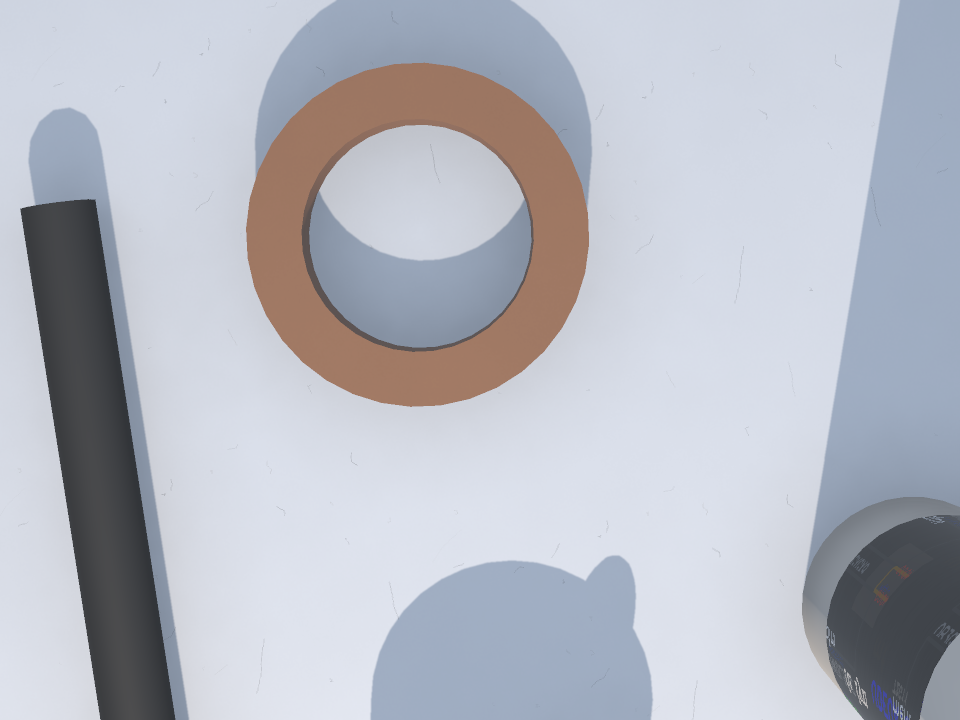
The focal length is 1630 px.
**Can you tell how far point (551, 50) is from the camera?**
551 mm.

**Find the real distance, not the image one, between point (319, 437) and point (551, 50).**
154 mm.

**Range to point (742, 70)?**
552 mm.

**How far away does point (319, 437) sit from the point where this was shot?**
560 mm.

**What distance separates point (527, 312) from point (265, 234)?**
89 mm.

